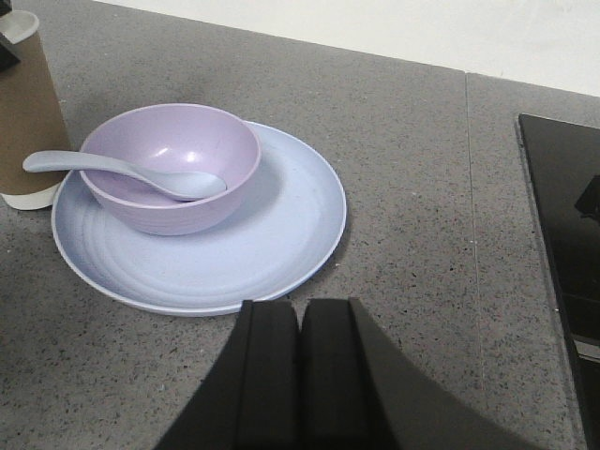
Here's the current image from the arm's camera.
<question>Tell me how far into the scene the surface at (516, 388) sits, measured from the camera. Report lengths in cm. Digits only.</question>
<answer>29.7</answer>
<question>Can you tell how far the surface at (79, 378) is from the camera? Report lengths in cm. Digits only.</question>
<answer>27.6</answer>
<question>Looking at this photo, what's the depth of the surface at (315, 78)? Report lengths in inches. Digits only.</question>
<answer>22.9</answer>
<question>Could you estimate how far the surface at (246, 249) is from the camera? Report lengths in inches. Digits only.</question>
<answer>13.8</answer>
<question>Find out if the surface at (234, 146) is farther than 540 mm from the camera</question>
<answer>No</answer>
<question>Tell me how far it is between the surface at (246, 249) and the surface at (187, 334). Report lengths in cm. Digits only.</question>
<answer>7.7</answer>
